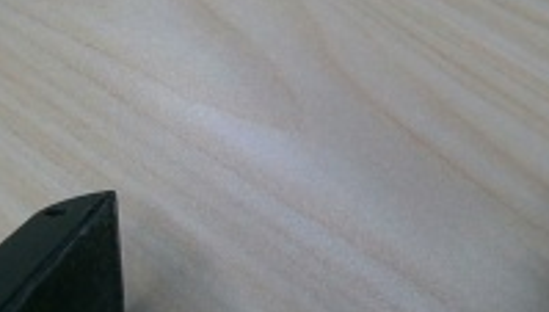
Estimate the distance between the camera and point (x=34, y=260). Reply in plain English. Point (x=34, y=260) lies at roughly 2.7 inches from the camera.
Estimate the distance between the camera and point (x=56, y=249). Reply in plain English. The depth at point (x=56, y=249) is 2.8 inches.
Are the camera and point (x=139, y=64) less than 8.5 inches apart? Yes
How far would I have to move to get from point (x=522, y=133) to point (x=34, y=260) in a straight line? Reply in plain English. The vector from point (x=522, y=133) to point (x=34, y=260) has a length of 3.8 inches.
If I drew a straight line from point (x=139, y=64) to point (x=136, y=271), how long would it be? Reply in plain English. Measured point to point, point (x=139, y=64) and point (x=136, y=271) are 1.9 inches apart.
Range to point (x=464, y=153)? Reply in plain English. Point (x=464, y=153) is at a depth of 4.7 inches.
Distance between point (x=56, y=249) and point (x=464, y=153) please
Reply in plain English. Point (x=464, y=153) lies at a distance from point (x=56, y=249) of about 3.2 inches.
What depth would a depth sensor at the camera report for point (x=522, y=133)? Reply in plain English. The depth of point (x=522, y=133) is 4.8 inches.
